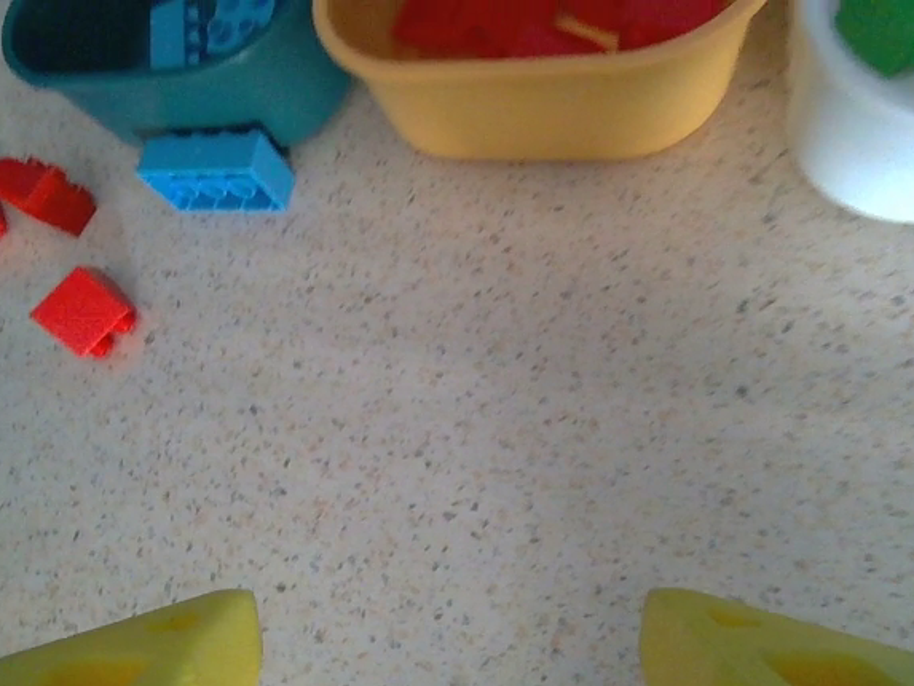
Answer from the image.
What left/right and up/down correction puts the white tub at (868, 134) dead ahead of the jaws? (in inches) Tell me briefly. The move is 4.7 inches right and 2.3 inches up.
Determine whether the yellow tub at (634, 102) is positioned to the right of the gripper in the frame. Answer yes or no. yes
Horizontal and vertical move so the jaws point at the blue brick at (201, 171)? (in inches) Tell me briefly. Just 4.2 inches left and 1.5 inches up.
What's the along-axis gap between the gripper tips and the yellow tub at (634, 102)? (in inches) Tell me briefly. 6.4 inches or so.
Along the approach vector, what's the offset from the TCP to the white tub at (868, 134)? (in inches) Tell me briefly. Roughly 4.8 inches ahead of the tips.
